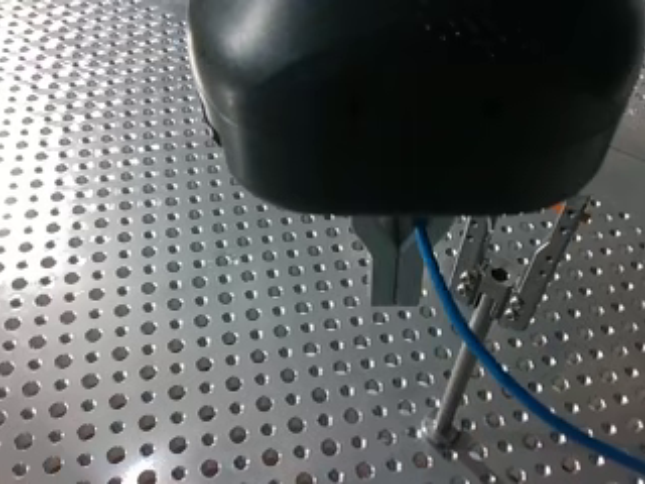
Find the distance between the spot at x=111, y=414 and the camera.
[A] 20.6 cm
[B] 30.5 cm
[B]

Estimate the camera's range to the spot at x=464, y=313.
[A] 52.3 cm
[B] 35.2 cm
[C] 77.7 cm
[B]

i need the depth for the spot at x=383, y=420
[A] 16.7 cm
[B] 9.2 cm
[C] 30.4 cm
[C]

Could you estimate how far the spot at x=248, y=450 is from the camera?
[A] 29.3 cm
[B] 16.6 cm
[A]

